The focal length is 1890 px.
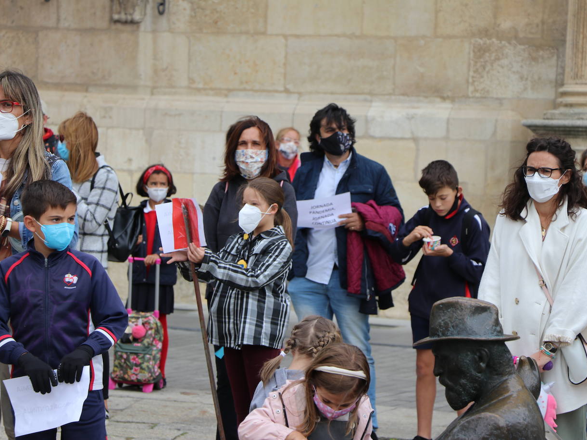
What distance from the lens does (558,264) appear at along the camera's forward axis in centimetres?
869

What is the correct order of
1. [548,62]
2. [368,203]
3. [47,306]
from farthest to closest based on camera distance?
[548,62], [368,203], [47,306]

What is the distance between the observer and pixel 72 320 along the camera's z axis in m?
7.83

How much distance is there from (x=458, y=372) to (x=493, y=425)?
1.54 ft

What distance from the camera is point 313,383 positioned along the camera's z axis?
7.10 m

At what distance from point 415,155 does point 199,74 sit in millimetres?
2625

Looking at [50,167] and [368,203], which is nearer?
[50,167]

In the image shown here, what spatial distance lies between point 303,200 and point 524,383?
624 centimetres

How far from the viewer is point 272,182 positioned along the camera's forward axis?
984 cm

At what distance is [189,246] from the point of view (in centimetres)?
915

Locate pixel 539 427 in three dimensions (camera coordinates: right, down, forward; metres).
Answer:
(0.66, 0.56, 5.07)

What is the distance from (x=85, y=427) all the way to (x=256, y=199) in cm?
201

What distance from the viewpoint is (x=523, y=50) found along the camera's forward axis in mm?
18559

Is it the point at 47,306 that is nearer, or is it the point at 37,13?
the point at 47,306

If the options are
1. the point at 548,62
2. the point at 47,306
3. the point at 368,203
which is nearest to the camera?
the point at 47,306

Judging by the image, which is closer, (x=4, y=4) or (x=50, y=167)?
(x=50, y=167)

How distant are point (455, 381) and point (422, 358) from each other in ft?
19.6

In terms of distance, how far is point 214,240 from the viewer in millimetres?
10665

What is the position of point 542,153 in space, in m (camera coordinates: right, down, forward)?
(1.16, -0.31, 8.85)

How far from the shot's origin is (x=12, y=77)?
28.8 feet

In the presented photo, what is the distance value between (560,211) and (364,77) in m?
10.6

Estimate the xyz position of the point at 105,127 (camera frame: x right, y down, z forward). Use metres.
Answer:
(-2.02, -1.00, 20.27)

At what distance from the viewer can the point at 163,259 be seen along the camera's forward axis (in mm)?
14244
